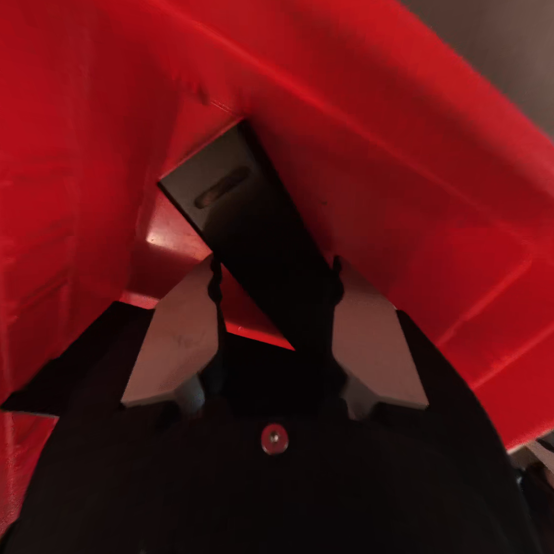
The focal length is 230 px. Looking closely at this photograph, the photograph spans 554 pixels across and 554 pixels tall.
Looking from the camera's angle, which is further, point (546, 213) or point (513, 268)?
point (513, 268)

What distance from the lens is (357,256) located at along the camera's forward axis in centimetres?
16.3

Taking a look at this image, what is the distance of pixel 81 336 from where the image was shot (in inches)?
4.93

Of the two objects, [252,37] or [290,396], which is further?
[290,396]

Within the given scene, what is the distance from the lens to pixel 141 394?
62 mm

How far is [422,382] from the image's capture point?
0.065 m

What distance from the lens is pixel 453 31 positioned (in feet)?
0.360

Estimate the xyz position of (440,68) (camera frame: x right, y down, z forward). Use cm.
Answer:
(5.8, -7.4, 8.2)

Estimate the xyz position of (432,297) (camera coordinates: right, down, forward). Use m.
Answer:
(0.097, 0.013, 0.144)

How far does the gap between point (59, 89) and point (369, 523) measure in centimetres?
12.5

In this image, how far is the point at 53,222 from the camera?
0.084 metres

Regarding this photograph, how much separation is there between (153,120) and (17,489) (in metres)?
0.193

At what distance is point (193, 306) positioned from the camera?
0.091 metres

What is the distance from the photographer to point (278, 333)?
0.185 m

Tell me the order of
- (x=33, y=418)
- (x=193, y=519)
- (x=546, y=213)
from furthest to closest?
(x=33, y=418) → (x=546, y=213) → (x=193, y=519)

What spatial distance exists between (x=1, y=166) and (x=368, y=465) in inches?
4.46

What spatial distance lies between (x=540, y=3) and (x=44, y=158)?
0.707 ft
